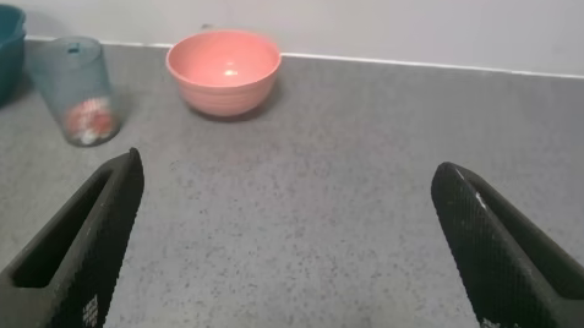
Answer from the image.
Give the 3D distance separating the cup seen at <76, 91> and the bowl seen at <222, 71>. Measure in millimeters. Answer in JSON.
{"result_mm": 216}
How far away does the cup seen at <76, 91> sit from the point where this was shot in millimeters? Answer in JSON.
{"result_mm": 423}
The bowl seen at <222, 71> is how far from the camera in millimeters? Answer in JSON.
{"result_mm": 583}
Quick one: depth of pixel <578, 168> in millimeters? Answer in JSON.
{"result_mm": 512}
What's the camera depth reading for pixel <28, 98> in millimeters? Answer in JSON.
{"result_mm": 547}
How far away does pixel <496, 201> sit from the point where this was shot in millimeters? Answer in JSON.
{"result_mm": 105}
